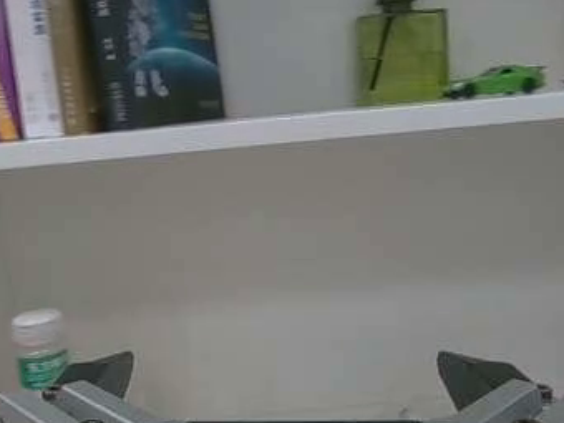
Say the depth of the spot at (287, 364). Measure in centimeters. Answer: 74 cm.
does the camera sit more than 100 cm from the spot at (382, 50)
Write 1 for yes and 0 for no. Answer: 0
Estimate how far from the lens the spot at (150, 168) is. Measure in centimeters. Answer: 70 cm.
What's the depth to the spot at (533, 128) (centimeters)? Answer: 71 cm.
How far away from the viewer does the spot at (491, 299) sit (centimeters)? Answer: 74 cm.
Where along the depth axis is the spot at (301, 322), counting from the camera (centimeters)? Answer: 74 cm.
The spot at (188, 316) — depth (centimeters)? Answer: 73 cm.
